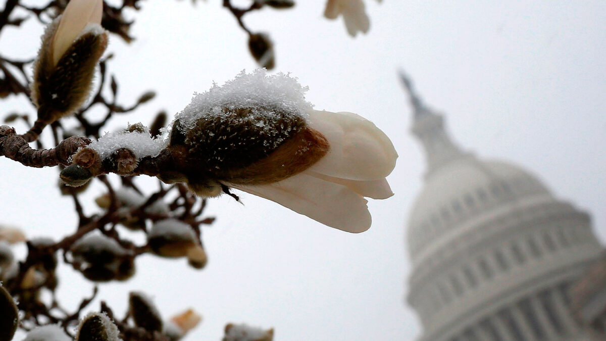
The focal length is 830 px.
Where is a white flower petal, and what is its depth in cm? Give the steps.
Pixel: (317, 201)
Edge pixels: (227, 184), (370, 217)
Size in the image = √((370 − 227)² + (217 − 184)²) = 147 px
True size ≈ 3.7 cm
Distance from the camera = focal length × true size ÷ size in the image = 830 × 3.7 ÷ 147 = 20.9 cm
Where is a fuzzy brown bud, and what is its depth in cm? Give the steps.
Pixel: (66, 72)
Edge pixels: (40, 120), (90, 28)
Size in the image = √((90 − 40)² + (120 − 28)²) = 105 px
True size ≈ 3.1 cm
Distance from the camera = focal length × true size ÷ size in the image = 830 × 3.1 ÷ 105 = 24.5 cm
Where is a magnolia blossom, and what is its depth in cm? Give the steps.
Pixel: (338, 174)
Edge pixels: (292, 209), (385, 135)
Size in the image = √((385 − 292)² + (209 − 135)²) = 119 px
True size ≈ 2.9 cm
Distance from the camera = focal length × true size ÷ size in the image = 830 × 2.9 ÷ 119 = 20.2 cm
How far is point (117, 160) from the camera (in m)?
0.195
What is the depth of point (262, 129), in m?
0.192
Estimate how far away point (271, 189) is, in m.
0.205
